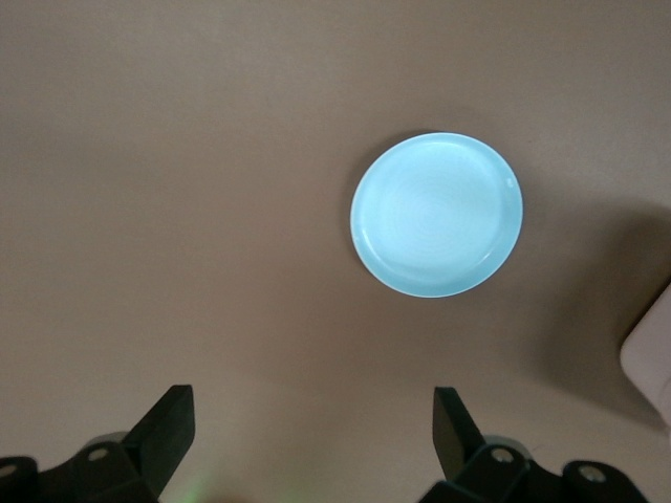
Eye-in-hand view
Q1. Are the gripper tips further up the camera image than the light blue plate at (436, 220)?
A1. No.

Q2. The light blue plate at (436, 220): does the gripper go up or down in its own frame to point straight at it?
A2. Move up.

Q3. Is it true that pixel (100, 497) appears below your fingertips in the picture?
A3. Yes.

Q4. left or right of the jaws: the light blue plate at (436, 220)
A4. Should be right.

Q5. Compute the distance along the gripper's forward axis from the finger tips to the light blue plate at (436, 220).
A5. 11.9 inches along the approach axis.

